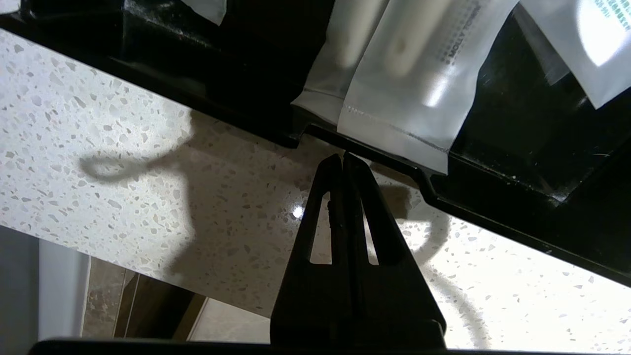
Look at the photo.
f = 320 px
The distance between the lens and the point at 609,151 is 126 millimeters.
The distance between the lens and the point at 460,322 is 193 millimeters.
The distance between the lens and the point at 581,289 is 175 millimeters.
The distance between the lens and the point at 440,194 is 98 millimeters.
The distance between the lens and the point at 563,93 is 118 millimeters.
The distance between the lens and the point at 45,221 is 178 millimeters.
